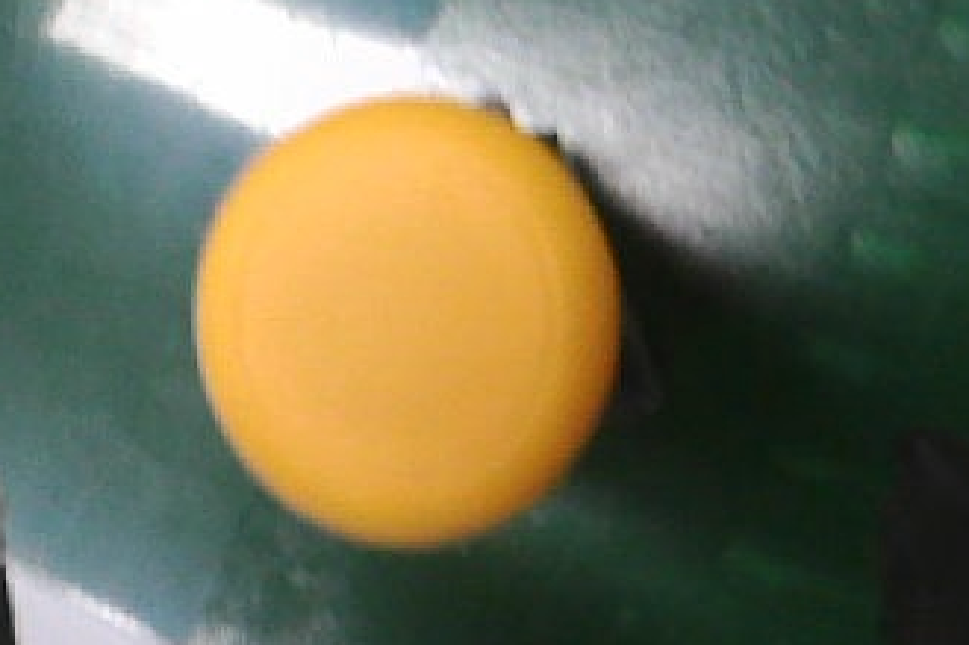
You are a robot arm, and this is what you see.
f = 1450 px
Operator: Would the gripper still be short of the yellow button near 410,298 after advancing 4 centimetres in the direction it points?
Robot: no
